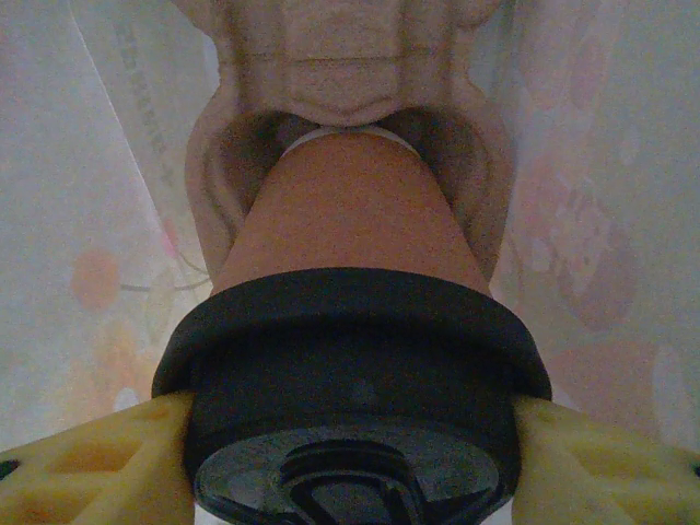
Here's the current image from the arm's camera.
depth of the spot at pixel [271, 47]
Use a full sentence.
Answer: The distance between the lens and the spot at pixel [271, 47] is 0.127 m.
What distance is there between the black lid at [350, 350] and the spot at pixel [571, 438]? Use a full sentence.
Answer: The black lid at [350, 350] and the spot at pixel [571, 438] sit about 0.040 m from each other.
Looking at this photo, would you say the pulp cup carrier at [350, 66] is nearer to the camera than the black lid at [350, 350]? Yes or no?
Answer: no
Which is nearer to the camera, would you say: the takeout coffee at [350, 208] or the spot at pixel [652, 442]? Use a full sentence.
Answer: The nearer to the camera, of the takeout coffee at [350, 208] and the spot at pixel [652, 442], is the spot at pixel [652, 442].
